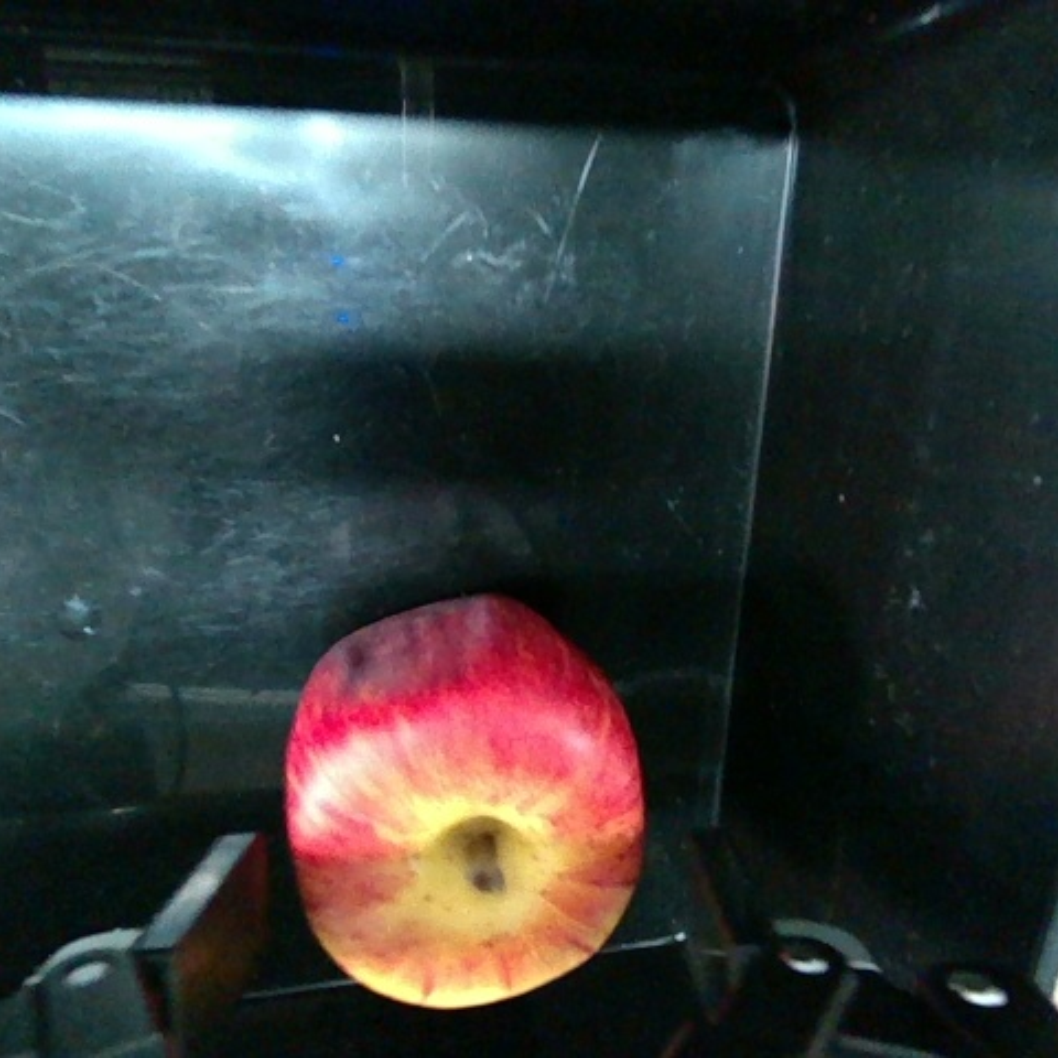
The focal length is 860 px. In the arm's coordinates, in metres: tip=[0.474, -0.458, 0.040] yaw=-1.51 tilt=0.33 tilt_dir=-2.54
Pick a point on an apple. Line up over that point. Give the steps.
Apple: at (466, 805)
Spot straight below the gripper: (477, 861)
Gap right in the image ≈ -0.002 m
Gap up in the image ≈ 0.027 m
Image right, in the arm's axes = (cos(yaw), sin(yaw)) = (cos(-1.51), sin(-1.51)) = (0.061, -0.998)
Image up, in the arm's axes = (-sin(yaw), cos(yaw)) = (0.998, 0.061)
Move = gap right * image right + gap up * image up = -0.002 * (0.061, -0.998) + 0.027 * (0.998, 0.061) = (0.027, 0.004) m
New position = tip + move = (0.474, -0.458) + (0.027, 0.004) = (0.501, -0.454) m
Distance to move = sqrt(0.027^2 + 0.004^2) = 0.027 m
Lined up before the move (within 0.02 m)? 0.027 >= 0.02, so no
